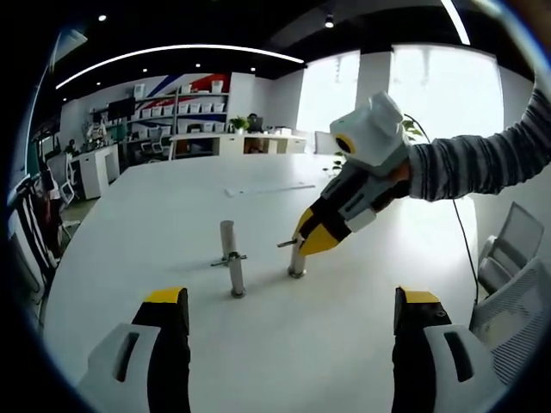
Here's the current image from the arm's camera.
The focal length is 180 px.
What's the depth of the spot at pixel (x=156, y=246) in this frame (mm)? about 245 mm
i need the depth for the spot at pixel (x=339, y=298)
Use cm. about 20.9 cm
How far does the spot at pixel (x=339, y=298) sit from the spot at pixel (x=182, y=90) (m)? about 5.528 m
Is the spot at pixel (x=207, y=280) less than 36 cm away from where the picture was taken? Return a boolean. true
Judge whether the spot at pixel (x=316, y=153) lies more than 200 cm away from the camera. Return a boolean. false
